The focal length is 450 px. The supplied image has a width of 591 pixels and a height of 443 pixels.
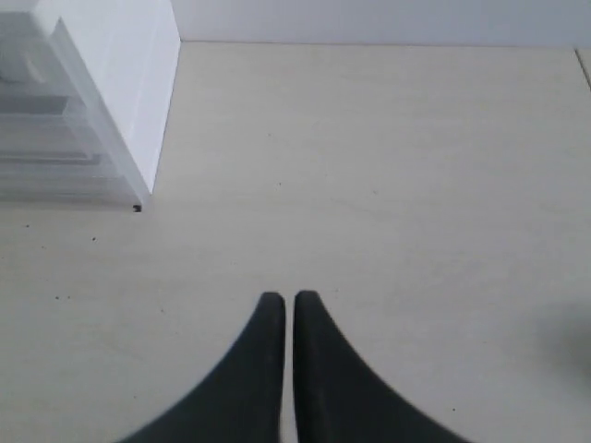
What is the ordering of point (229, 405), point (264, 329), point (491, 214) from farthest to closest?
point (491, 214) → point (264, 329) → point (229, 405)

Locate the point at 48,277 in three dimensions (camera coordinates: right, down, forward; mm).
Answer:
(-232, 71, 434)

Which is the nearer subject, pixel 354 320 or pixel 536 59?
pixel 354 320

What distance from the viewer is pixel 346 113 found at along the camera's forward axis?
0.538m

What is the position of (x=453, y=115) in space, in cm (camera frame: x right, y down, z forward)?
(18.7, -10.2, 53.7)

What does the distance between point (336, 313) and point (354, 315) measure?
0.016 m

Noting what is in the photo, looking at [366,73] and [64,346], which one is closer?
[64,346]

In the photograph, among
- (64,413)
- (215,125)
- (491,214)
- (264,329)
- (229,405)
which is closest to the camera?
(229,405)

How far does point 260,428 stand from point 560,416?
1.340ft

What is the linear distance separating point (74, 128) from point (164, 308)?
174 mm

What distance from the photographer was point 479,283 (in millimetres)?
431

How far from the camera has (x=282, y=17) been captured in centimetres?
55.1

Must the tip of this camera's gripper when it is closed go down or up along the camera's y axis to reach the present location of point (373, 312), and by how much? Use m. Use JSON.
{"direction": "down", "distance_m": 0.069}

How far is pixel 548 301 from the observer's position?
423 mm

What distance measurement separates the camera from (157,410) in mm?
375

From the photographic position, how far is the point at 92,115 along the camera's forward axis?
0.356m

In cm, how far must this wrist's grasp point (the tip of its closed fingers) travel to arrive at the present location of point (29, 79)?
30.1

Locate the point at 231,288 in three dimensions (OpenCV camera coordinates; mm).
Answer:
(-59, 81, 427)

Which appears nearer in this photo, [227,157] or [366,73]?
[227,157]

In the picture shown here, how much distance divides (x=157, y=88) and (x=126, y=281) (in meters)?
0.205

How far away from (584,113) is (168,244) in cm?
49.5

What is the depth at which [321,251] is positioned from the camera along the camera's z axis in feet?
1.468

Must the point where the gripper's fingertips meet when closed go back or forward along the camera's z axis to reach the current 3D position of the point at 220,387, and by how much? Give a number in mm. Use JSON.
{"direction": "back", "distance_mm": 47}

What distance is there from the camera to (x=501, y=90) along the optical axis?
557 mm

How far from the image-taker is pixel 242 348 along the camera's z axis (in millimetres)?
87

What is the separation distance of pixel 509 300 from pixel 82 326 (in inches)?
15.26

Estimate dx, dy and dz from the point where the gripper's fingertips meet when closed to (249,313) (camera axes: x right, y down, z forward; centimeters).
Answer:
(-4.0, 6.9, 29.5)
